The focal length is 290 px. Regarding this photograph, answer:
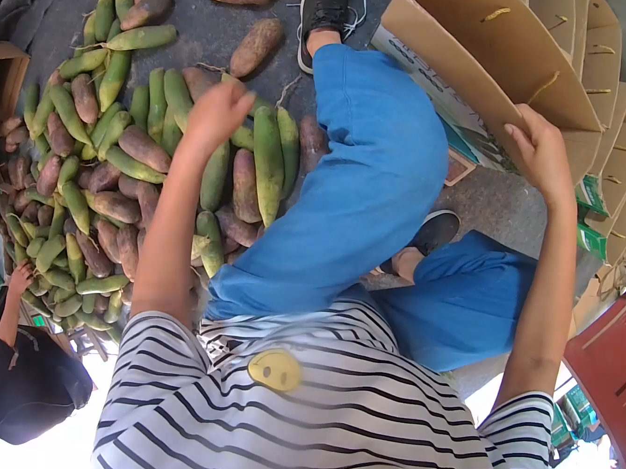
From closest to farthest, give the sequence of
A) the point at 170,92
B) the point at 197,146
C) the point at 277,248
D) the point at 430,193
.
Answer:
1. the point at 430,193
2. the point at 197,146
3. the point at 277,248
4. the point at 170,92

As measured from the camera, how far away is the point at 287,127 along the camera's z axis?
1.921ft

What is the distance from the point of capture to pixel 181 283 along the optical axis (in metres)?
0.317

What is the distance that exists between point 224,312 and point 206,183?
1.079ft

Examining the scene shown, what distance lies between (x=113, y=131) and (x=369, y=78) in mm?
635

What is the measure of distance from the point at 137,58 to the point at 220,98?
0.551 meters

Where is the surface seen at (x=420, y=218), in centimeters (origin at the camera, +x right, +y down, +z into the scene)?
(10.9, -1.6, 27.9)

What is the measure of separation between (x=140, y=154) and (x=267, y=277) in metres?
0.466

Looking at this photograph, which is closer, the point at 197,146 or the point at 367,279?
the point at 197,146

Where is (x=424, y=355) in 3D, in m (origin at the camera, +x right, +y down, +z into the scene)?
(0.175, 0.191, 0.400)

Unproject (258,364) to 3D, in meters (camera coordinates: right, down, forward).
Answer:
(-0.044, 0.109, 0.219)

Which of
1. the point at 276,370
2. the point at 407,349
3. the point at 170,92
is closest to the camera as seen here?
the point at 276,370

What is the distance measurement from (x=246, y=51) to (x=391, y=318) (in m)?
0.592

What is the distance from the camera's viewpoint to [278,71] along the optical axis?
581 millimetres

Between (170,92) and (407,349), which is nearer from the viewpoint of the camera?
(407,349)

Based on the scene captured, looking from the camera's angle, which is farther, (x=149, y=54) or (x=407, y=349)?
(x=149, y=54)

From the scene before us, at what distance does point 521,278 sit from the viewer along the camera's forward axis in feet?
1.057

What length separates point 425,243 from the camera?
0.641 meters

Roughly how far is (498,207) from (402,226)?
59.7 cm

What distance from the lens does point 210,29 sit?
1.774ft

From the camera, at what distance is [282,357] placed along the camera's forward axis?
232mm

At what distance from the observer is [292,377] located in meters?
0.214

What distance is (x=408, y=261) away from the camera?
24.38 inches
